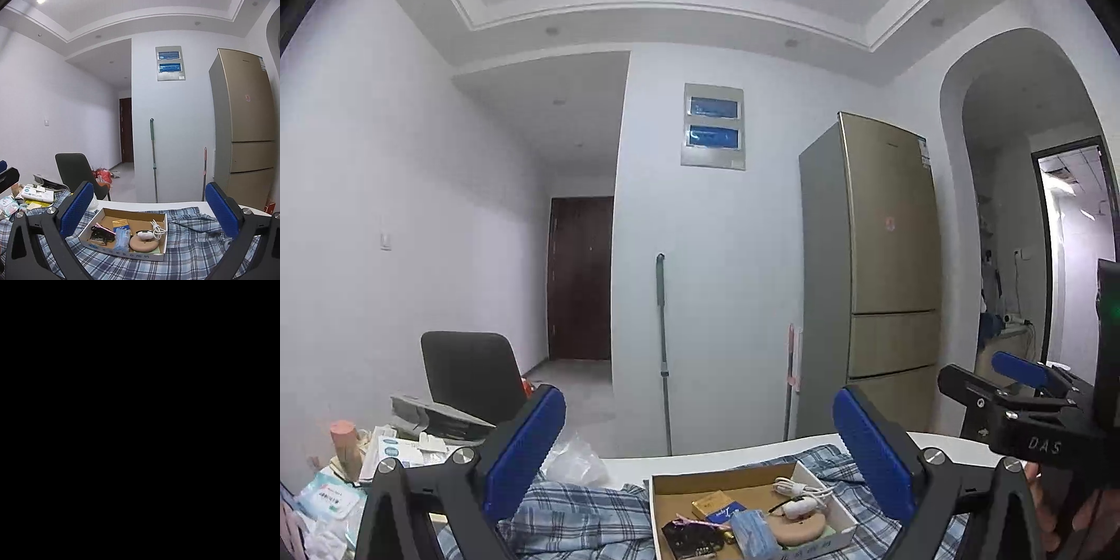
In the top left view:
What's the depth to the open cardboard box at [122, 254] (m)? I'd say 0.242 m.
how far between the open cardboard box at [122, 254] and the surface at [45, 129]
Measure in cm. Estimated: 196.8 cm.
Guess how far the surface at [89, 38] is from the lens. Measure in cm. 144.3 cm from the camera.
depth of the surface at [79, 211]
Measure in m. Estimated at 0.081 m.
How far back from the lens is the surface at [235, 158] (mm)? It's about 845 mm away.
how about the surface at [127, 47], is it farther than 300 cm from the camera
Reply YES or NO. NO.
